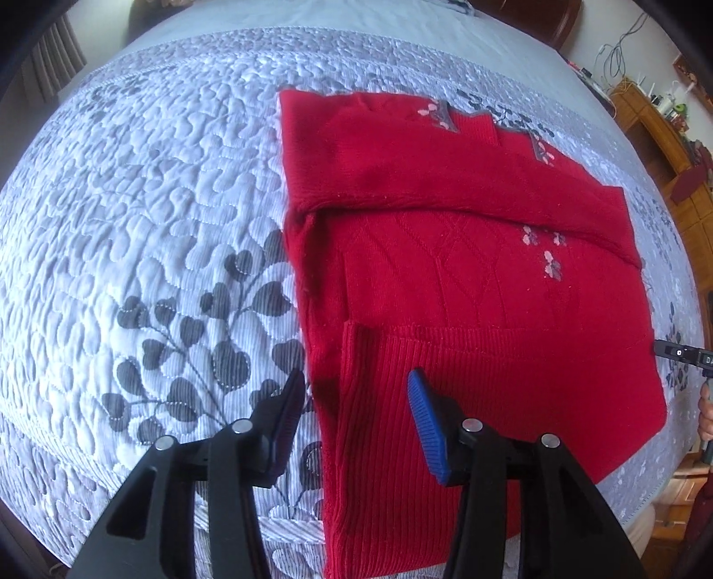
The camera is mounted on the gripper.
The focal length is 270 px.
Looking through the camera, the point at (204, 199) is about 0.165 meters away.
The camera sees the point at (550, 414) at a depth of 0.138 meters.
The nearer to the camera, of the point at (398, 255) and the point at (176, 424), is the point at (176, 424).
